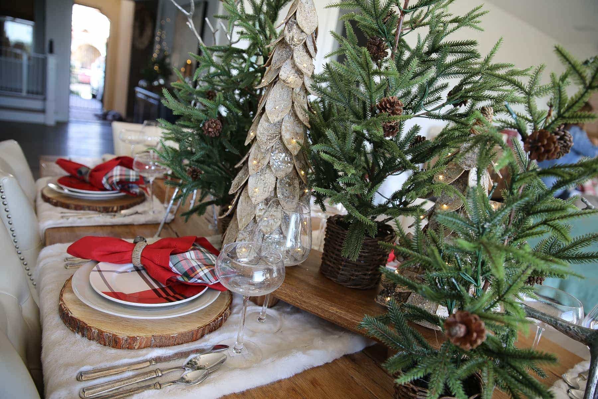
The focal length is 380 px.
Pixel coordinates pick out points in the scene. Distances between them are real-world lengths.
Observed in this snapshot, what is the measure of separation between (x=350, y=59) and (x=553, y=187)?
0.39m

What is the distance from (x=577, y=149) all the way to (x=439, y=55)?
12.4ft

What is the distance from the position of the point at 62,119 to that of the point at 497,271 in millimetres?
9051

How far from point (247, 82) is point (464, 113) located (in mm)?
571

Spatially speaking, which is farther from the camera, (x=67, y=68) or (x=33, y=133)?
(x=67, y=68)

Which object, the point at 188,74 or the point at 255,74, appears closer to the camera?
the point at 255,74

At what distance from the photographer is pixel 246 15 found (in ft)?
3.42

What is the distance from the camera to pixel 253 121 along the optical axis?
0.89 metres

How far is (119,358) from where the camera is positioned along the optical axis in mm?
609

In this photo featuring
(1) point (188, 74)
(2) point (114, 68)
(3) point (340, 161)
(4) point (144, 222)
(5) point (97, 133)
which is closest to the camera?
(3) point (340, 161)

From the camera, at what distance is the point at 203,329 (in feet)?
2.29

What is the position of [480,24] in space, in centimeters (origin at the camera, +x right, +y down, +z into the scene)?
(213, -205, 440)

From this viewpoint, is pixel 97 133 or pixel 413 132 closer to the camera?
pixel 413 132

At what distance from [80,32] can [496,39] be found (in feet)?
44.0

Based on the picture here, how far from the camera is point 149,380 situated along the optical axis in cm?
58

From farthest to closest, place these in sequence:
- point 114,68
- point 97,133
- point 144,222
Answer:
point 114,68
point 97,133
point 144,222

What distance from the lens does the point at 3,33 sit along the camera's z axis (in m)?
7.79

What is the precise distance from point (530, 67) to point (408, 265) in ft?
1.55

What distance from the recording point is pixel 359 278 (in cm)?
85

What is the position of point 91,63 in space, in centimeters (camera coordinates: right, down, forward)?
(-755, -495, 1364)

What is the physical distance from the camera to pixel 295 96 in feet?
2.78

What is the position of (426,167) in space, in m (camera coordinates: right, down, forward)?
(0.26, -0.07, 0.77)

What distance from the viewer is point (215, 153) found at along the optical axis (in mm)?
1074
